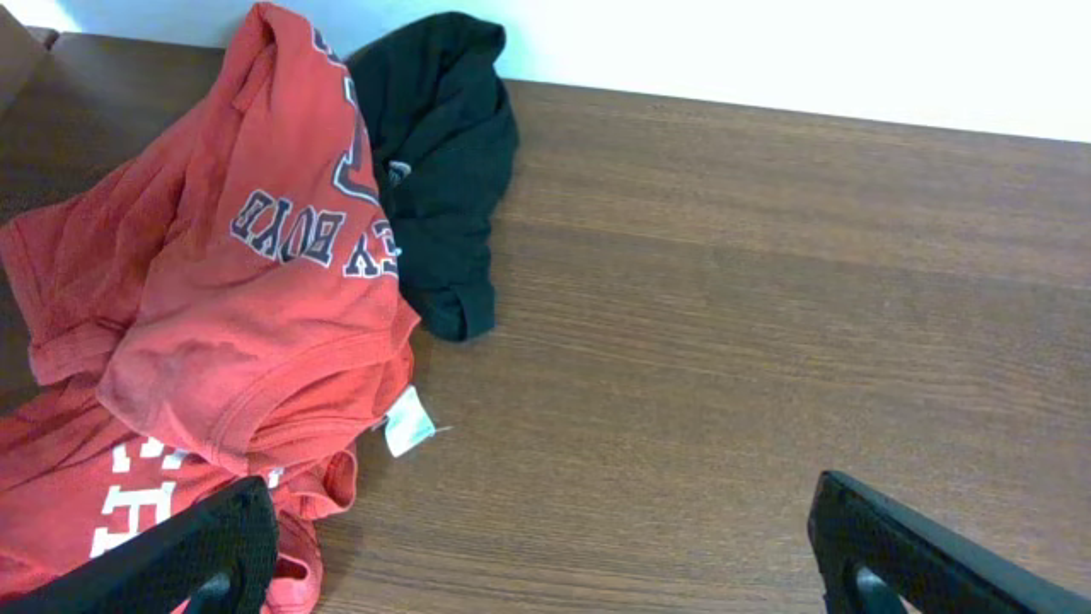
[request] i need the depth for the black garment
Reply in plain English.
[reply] Depth: 16.3 in.
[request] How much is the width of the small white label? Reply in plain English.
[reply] I'd estimate 1.2 in.
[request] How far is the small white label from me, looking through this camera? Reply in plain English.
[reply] The camera is 14.6 in from the small white label.
